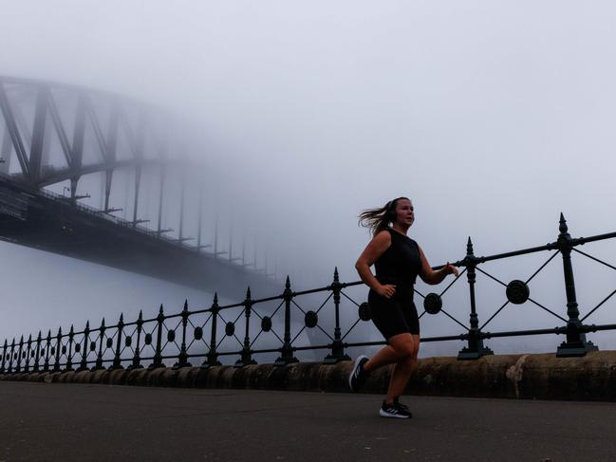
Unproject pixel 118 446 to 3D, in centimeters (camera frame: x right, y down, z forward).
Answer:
(-88, 99, 251)

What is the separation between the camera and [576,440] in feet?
8.16

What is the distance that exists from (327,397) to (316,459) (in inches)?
139

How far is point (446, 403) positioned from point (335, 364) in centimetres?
235

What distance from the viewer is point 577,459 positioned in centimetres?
207

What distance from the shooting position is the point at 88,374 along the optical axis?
41.4ft

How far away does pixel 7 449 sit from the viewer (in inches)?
97.8

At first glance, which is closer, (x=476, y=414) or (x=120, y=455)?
(x=120, y=455)

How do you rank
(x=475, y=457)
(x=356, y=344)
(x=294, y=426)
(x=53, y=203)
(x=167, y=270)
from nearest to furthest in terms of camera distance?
(x=475, y=457)
(x=294, y=426)
(x=356, y=344)
(x=53, y=203)
(x=167, y=270)

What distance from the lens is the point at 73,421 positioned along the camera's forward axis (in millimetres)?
3512

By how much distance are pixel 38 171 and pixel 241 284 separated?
1986cm

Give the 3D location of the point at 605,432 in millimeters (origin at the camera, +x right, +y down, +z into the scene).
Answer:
(1480, 1002, 2713)

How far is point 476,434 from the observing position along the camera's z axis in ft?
8.80

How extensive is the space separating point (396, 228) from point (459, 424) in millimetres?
1351

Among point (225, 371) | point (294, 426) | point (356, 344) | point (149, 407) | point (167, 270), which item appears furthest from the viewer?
point (167, 270)

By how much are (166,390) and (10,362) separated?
1888 centimetres

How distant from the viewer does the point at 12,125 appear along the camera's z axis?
41500mm

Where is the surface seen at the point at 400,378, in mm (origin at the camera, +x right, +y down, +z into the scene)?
(587, 944, 3475)

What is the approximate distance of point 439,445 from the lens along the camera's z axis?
2398mm

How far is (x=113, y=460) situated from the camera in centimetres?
218

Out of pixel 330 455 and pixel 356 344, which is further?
pixel 356 344

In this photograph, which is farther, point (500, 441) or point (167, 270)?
point (167, 270)

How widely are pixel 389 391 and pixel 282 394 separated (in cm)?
292
